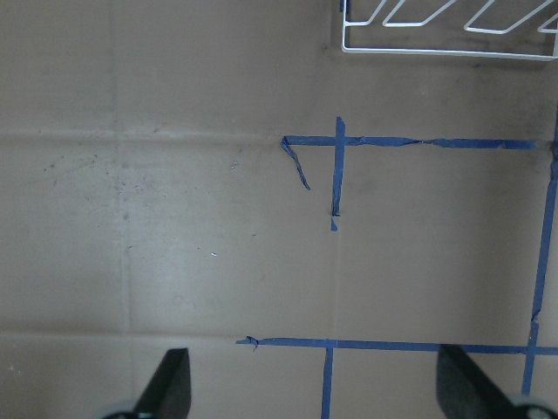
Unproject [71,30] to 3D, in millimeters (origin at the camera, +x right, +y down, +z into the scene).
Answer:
(-231, -196, 444)

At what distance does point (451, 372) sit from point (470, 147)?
0.373 m

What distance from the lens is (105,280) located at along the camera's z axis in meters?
0.488

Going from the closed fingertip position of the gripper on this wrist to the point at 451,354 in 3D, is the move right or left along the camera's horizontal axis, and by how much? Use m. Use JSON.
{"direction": "right", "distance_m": 0.045}

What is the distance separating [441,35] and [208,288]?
38.4cm

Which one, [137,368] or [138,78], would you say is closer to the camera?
[138,78]

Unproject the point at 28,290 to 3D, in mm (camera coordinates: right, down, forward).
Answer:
(-308, 99, 493)

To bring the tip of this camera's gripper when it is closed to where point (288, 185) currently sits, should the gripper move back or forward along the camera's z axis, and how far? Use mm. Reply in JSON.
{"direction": "forward", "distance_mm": 302}

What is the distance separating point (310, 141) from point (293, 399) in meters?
0.317

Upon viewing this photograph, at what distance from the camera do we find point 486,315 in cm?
47.9

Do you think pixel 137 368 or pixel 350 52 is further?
pixel 137 368

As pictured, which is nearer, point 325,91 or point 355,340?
point 325,91

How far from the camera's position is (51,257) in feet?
1.593

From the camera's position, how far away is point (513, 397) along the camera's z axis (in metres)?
0.494

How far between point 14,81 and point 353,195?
404mm

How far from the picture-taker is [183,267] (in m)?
0.482

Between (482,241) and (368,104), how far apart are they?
205 mm

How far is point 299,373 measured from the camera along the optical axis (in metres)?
0.499

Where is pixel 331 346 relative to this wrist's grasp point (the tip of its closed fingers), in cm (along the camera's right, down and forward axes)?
(5.0, 10.9, 33.2)

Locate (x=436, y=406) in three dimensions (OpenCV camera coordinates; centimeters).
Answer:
(19.2, 24.3, 50.0)

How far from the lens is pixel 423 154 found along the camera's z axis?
1.483ft

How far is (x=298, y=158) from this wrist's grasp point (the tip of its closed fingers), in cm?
31.9

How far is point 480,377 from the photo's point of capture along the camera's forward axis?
0.120 m

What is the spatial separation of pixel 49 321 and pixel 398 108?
487 millimetres

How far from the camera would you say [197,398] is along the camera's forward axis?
0.509 meters
